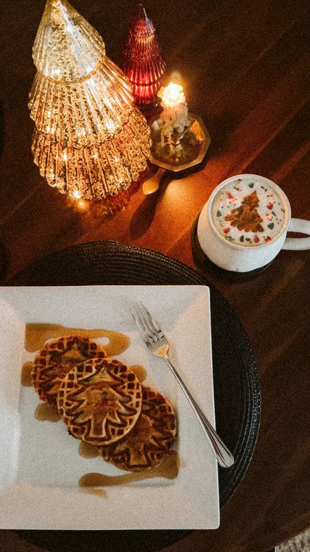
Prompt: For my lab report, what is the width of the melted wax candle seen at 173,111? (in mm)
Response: 26

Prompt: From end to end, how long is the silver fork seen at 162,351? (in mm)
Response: 186

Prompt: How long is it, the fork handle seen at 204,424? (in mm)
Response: 118

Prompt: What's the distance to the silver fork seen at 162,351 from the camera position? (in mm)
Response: 737

